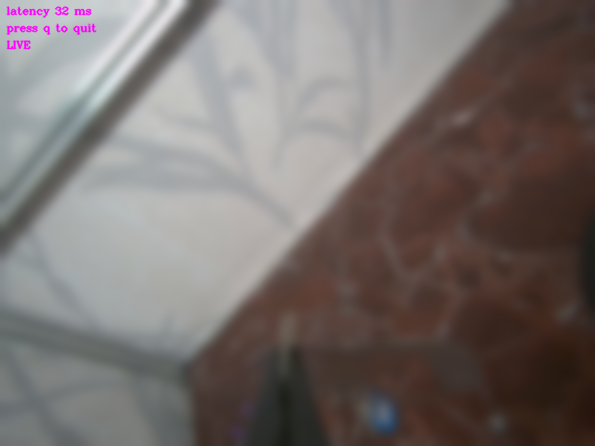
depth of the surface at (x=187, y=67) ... 14.1 inches
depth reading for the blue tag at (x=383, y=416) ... 11.0 inches
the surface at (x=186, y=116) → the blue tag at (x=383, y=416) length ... 17.9 inches
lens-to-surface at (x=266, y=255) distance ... 21.5 inches
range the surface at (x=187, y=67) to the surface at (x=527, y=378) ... 20.4 inches
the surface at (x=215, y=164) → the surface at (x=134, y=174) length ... 4.9 inches
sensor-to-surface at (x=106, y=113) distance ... 13.3 inches
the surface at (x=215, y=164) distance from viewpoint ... 16.9 inches
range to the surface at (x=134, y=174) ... 15.0 inches
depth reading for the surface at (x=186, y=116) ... 15.0 inches
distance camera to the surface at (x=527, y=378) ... 9.2 inches
